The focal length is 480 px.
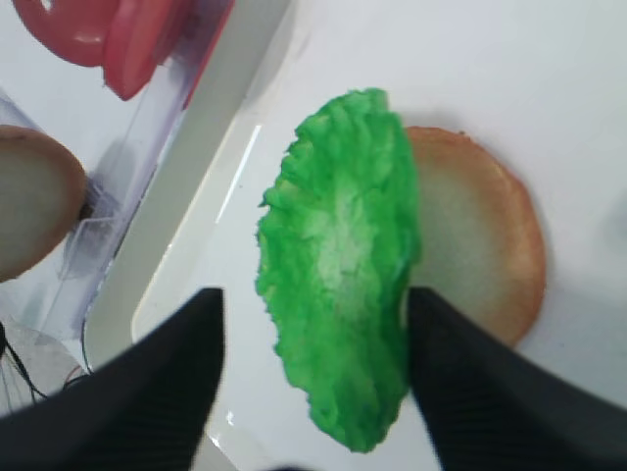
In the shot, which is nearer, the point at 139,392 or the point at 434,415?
the point at 139,392

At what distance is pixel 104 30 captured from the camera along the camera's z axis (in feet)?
0.670

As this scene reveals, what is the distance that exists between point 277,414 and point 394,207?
15.4cm

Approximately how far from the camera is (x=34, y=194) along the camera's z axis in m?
0.257

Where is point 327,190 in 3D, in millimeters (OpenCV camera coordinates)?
(3, -8, 122)

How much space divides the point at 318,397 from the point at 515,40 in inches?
5.50

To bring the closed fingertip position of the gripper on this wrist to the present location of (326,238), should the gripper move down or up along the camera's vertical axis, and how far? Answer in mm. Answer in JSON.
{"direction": "up", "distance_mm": 21}

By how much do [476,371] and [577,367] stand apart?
11.2 cm

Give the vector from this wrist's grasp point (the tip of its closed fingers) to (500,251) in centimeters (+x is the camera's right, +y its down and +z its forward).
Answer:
(6.2, -1.5, 3.8)

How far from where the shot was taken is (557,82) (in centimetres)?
16.6

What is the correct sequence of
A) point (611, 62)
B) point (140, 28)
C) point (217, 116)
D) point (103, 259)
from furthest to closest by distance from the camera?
point (103, 259), point (217, 116), point (140, 28), point (611, 62)

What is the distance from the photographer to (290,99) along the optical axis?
22.0 cm

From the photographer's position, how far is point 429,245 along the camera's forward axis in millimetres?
171

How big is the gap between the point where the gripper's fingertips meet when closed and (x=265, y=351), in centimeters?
12.0

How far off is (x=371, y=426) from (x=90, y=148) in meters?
0.251

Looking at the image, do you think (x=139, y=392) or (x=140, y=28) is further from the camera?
(x=140, y=28)

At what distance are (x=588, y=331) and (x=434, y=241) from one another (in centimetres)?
6.0

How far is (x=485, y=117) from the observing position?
17.9cm

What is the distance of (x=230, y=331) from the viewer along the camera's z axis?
0.243 meters

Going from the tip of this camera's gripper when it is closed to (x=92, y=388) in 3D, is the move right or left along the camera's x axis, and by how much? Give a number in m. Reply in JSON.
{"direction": "left", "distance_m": 0.034}

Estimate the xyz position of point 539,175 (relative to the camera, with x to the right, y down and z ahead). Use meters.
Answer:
(0.079, -0.016, 0.171)

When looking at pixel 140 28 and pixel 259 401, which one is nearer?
pixel 140 28

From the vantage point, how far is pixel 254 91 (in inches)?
9.08

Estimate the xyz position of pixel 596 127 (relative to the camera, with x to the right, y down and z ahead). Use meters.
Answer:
(0.094, -0.031, 0.162)

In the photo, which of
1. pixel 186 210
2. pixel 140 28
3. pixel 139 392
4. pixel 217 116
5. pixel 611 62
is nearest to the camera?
pixel 139 392

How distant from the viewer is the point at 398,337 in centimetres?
11.7

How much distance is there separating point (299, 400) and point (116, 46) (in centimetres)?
17.0
